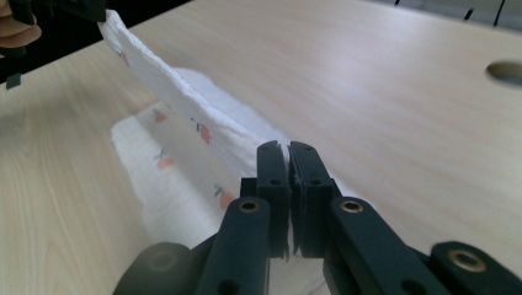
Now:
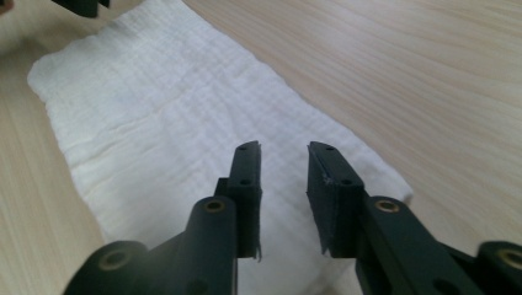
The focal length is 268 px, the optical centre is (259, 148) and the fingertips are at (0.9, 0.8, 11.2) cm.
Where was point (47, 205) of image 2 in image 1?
[103, 236]
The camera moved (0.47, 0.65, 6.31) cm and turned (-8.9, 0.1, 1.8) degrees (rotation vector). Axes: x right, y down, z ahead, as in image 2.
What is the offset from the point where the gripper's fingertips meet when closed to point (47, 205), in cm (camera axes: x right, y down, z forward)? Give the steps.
In image 1: (103, 236)
Lens distortion: small
Corrected for the turn = (103, 236) rotated by (8.9, -0.1, -1.8) degrees = (111, 196)
Parallax in x = 111 - 47 = 64 px
Pixels from centre = 111 - 259 = -148 px
Depth = (focal length * move right - pixels from centre * move ahead) / parallax = (268 * 0.47 - (-148) * 6.31) / 64 = (125.96 - (-933.88)) / 64 = 1059.84 / 64 = 16.6 cm
Right of the camera: about -13.3 cm
Down from the camera: about 3.6 cm
Offset = (right, down, depth) - fingertips = (-13.3, 3.6, 16.6) - (0.9, 0.8, 11.2) = (-14.2, 2.8, 5.4) cm
If I closed now, would that point be between the fingertips? no
